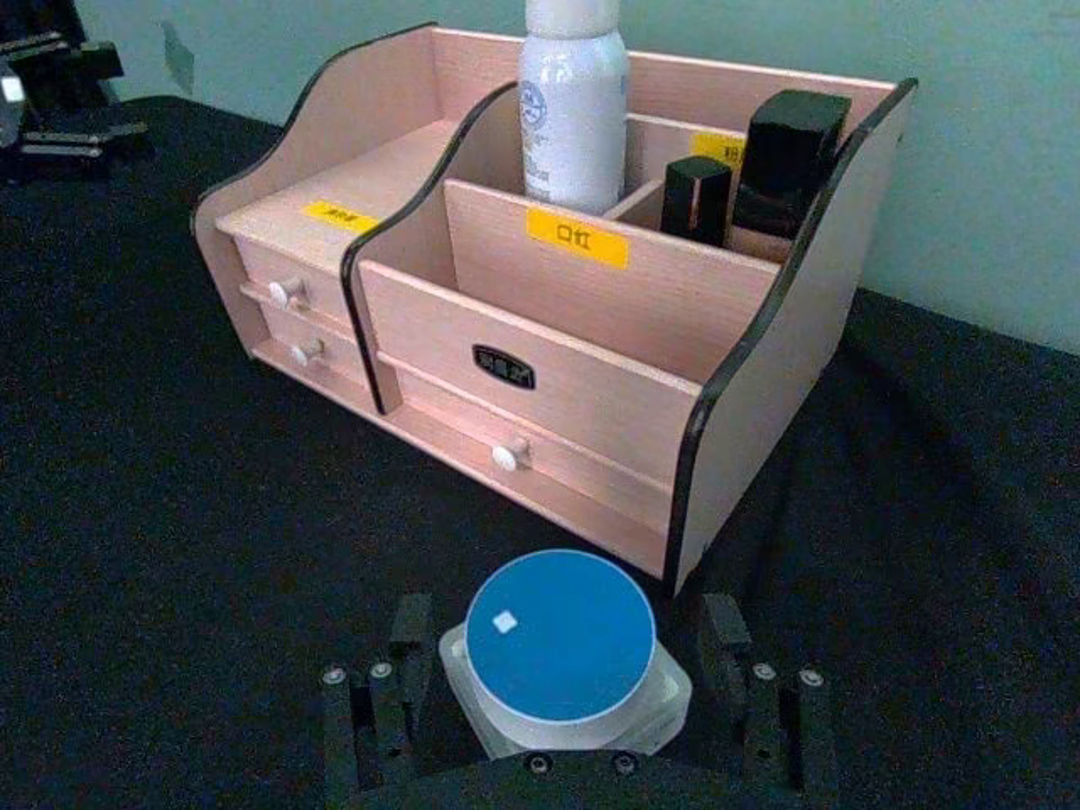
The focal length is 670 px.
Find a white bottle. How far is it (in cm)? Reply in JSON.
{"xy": [576, 63], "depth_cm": 24.7}
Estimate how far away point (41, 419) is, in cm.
35.3
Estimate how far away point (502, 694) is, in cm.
16.7
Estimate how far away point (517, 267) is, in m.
0.304
